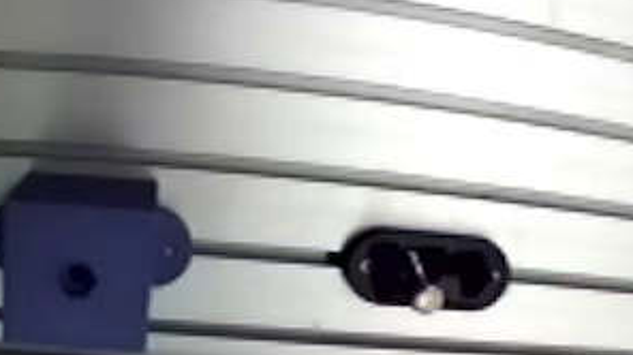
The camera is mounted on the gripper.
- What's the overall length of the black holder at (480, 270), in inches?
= 4.4
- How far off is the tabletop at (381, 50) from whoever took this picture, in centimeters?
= 44.2
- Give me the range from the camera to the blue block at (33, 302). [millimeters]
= 406
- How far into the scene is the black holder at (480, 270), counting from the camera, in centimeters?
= 45.8
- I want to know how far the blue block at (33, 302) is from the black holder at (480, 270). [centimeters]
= 25.1
